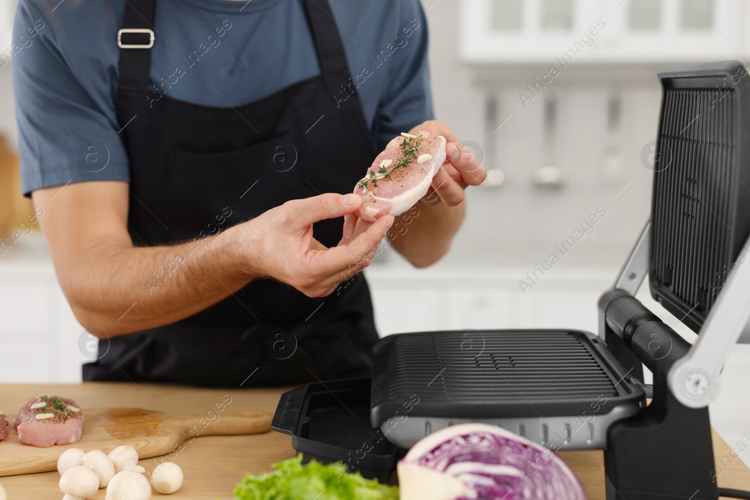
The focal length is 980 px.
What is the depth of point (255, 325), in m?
1.173
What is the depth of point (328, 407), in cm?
95.7
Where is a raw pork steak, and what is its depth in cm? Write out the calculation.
Pixel: (400, 175)
Endpoints: (359, 216), (439, 136)
Size in pixels = √((439 − 359)² + (216 − 136)²) = 113 px
Physical size ≈ 11.3 cm
Distance from the camera = focal length × physical size ÷ size in pixels = 980 × 11.3 ÷ 113 = 98.0 cm
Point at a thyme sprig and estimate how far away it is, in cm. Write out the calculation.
Pixel: (403, 162)
Endpoints: (361, 188), (421, 141)
Size in pixels = √((421 − 361)² + (188 − 141)²) = 76 px
Physical size ≈ 7.8 cm
Distance from the camera = focal length × physical size ÷ size in pixels = 980 × 7.8 ÷ 76 = 100.6 cm
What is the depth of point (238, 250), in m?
0.965
